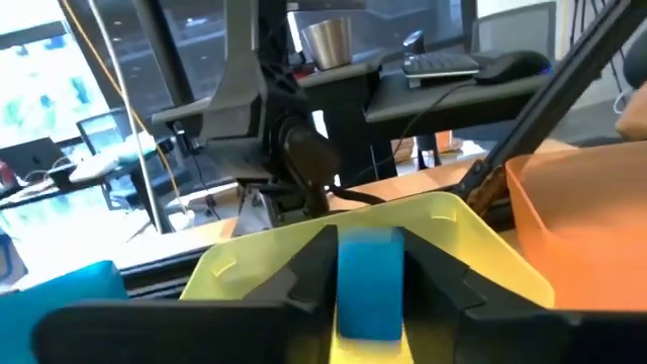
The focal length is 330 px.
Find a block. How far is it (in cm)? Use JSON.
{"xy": [369, 280], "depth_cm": 7.8}
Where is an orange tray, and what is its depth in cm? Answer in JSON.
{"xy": [566, 197], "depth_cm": 26.5}
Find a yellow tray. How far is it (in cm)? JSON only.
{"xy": [460, 216], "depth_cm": 21.7}
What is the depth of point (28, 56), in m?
2.558
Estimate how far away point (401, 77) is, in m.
0.797
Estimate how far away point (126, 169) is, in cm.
160.2
